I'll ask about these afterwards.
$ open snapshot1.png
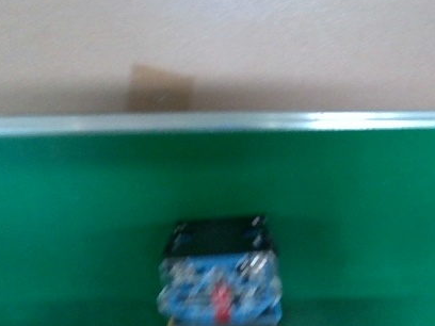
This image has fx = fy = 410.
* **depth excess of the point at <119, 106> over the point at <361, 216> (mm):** 62
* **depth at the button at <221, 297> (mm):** 128
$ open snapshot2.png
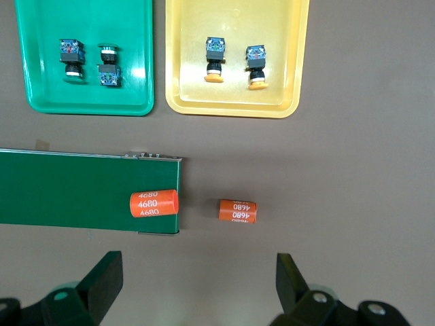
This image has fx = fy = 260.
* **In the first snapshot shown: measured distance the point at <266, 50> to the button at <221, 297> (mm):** 118
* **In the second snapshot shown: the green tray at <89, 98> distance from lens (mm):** 543
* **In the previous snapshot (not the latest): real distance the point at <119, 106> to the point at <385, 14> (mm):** 132
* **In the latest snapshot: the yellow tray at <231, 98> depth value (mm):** 546
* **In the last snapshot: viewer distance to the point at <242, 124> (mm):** 555
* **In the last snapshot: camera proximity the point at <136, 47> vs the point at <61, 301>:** point at <61, 301>
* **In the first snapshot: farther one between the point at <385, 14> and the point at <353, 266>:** point at <385, 14>
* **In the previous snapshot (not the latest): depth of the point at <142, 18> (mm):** 194
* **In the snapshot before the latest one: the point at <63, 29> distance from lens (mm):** 198
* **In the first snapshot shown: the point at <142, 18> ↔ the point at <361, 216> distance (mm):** 130
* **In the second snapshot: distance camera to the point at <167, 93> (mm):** 524
